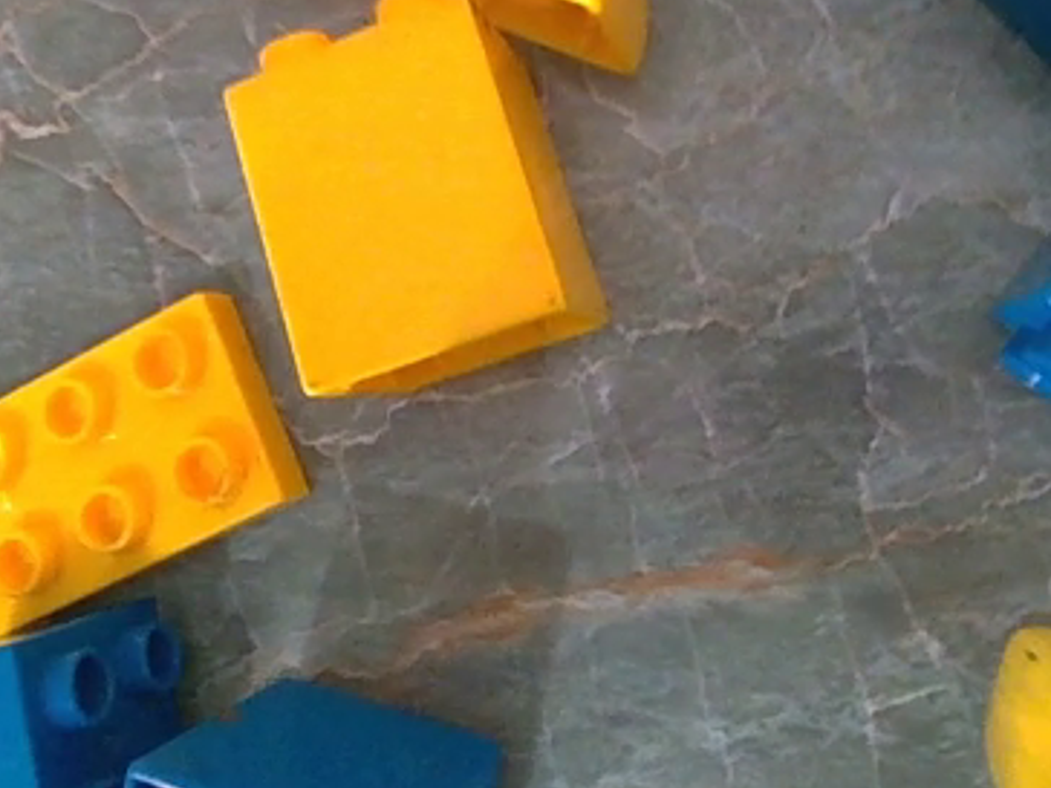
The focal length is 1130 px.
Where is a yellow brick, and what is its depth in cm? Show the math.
Position in the image: (145, 445)
Edge pixels: (31, 381), (126, 579)
Size in pixels = √((126 - 31)² + (579 - 381)²) = 220 px
Actual size ≈ 3.2 cm
Depth = focal length · actual size / size in pixels = 1130 · 3.2 / 220 = 16.4 cm
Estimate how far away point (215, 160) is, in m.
0.17
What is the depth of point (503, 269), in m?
0.12
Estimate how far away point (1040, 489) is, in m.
0.13
